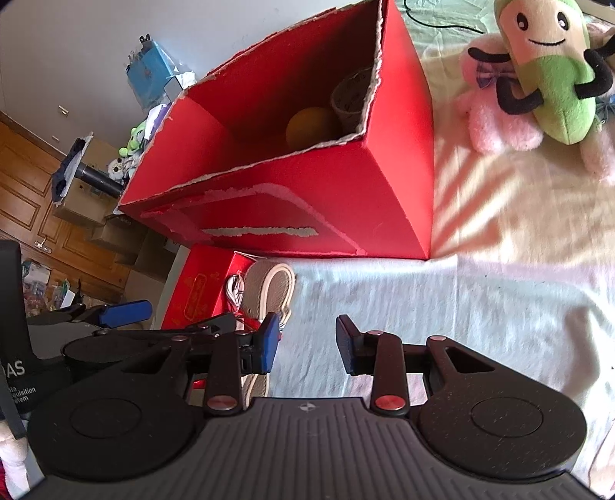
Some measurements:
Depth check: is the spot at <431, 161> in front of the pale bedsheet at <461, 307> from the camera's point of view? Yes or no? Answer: no
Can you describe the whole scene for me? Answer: A large open red box sits on a surface covered with pale cloth, with a round brown item and a dark cup-like item inside it. Soft toys lie at the upper right, and a brown wooden door and some clutter are visible at the left. The black gripper shows along the bottom of the view.
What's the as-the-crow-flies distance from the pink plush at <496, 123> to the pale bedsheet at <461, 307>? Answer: about 14.6 cm
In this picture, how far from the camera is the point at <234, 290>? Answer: about 23.7 cm
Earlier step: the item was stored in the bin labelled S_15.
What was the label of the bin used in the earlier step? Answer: S_15
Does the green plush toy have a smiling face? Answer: Yes, it does.
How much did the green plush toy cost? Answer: Can't tell from the photo.
